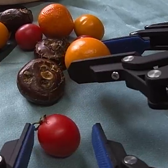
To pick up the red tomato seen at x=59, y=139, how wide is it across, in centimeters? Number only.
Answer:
2.9
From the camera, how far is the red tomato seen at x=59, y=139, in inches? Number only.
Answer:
4.3
